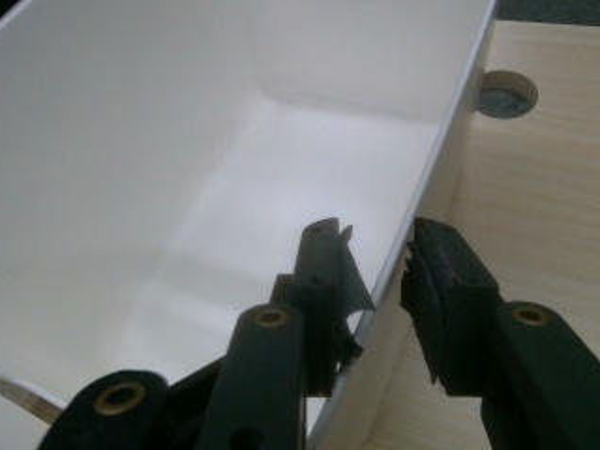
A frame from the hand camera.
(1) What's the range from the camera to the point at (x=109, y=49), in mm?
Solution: about 234 millimetres
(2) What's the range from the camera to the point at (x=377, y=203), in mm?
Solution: about 259 millimetres
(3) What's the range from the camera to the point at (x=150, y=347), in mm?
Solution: about 248 millimetres
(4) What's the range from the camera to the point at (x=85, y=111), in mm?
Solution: about 231 millimetres
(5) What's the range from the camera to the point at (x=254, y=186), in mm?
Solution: about 289 millimetres
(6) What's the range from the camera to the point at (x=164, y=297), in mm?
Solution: about 262 millimetres
